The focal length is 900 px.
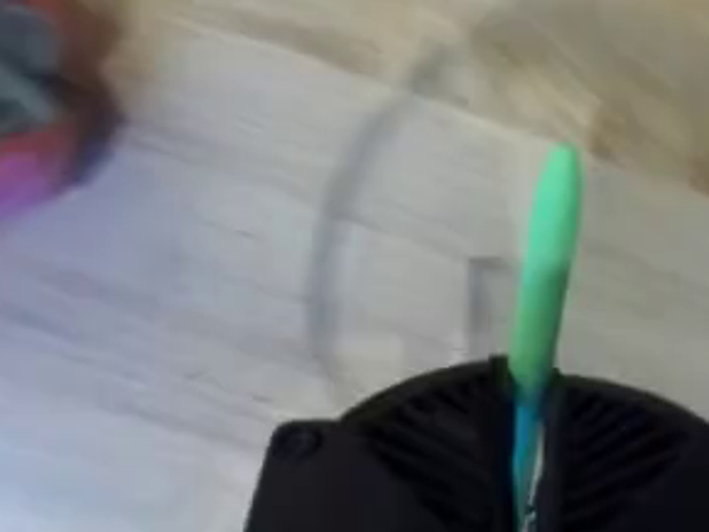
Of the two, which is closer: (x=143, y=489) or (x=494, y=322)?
(x=494, y=322)

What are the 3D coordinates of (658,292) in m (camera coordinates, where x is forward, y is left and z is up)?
(0.293, -0.103, -0.009)

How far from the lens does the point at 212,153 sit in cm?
30.7

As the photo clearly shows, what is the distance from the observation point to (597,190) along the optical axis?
289mm

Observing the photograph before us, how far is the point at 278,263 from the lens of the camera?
0.311 meters

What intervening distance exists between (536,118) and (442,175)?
0.036m

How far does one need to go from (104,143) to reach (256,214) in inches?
2.08

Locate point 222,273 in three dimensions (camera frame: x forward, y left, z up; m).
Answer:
(0.315, 0.043, -0.003)

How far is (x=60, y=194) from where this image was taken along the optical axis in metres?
0.318

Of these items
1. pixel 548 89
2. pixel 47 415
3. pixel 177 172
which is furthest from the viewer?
pixel 47 415

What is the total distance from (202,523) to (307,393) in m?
0.063

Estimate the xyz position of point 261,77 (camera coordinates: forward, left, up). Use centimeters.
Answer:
(30.0, 2.8, 6.0)

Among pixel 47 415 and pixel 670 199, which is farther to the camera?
pixel 47 415

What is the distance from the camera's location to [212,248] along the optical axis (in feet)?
1.029

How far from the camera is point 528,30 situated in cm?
28.3

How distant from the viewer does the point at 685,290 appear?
0.954 feet

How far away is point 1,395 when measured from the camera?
336 millimetres

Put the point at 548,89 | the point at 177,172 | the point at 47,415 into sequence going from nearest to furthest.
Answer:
the point at 548,89, the point at 177,172, the point at 47,415

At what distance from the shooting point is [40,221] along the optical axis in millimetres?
321

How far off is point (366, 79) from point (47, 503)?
0.189 metres

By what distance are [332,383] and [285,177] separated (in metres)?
0.072

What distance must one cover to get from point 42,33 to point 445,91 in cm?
11.6

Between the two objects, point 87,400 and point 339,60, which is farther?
point 87,400
